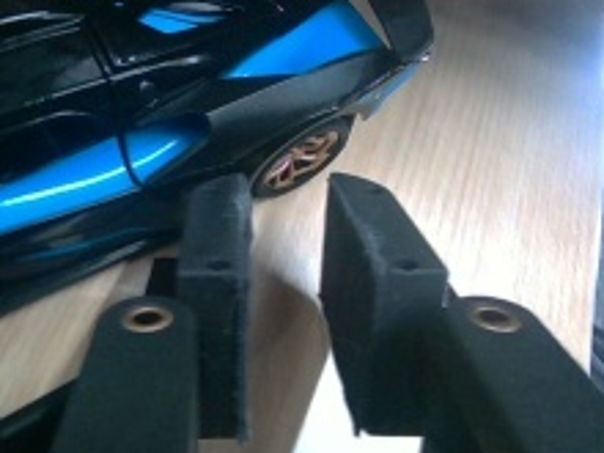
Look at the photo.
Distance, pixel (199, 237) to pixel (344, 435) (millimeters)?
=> 50
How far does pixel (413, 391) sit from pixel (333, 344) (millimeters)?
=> 16
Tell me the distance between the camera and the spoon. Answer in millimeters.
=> no spoon in view
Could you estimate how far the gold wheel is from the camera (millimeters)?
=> 111
